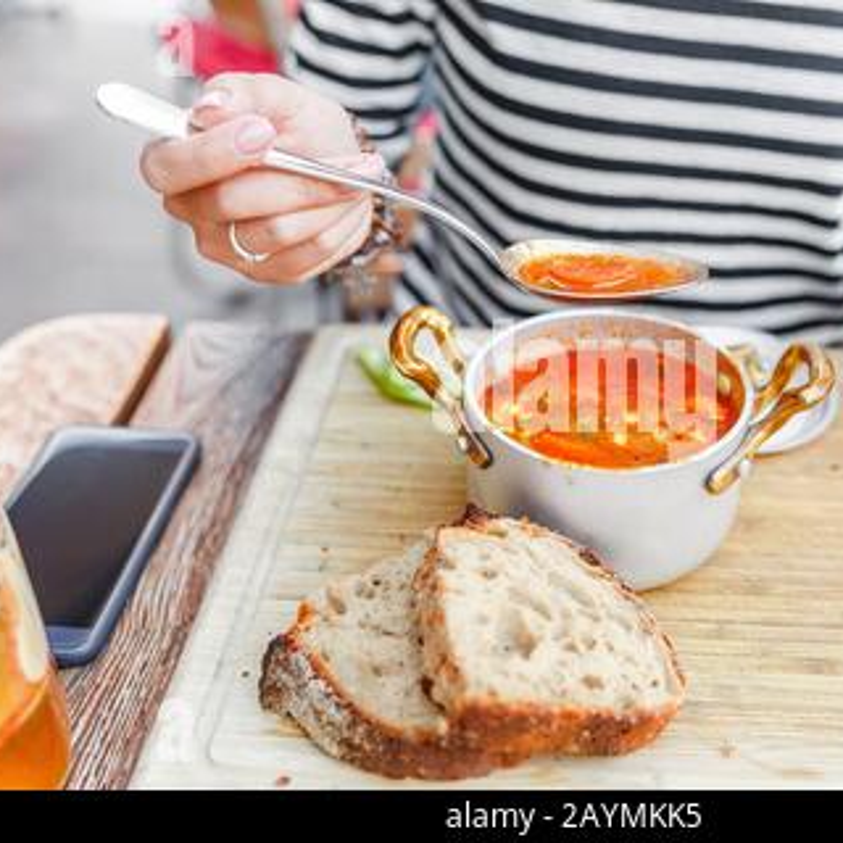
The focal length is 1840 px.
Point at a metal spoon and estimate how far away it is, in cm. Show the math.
Pixel: (325, 172)
Opposite edges: (98, 98), (699, 283)
Apparent size = √((699 - 98)² + (283 - 98)²) = 629 px
Real size ≈ 20.5 cm
Distance from the camera = focal length · real size / apparent size = 1840 · 20.5 / 629 = 60.0 cm
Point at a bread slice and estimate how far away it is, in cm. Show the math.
Pixel: (541, 644)
Opposite edges: (428, 557), (659, 731)
Apparent size = √((659 - 428)² + (731 - 557)²) = 289 px
Real size ≈ 9.1 cm
Distance from the camera = focal length · real size / apparent size = 1840 · 9.1 / 289 = 57.9 cm
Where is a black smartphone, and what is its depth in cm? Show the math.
Pixel: (96, 525)
Opposite edges: (54, 654), (130, 430)
Apparent size = √((130 - 54)² + (654 - 430)²) = 237 px
Real size ≈ 8.6 cm
Distance from the camera = focal length · real size / apparent size = 1840 · 8.6 / 237 = 66.8 cm
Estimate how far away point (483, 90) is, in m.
0.774
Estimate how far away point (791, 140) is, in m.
0.763
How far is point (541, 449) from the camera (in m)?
0.622
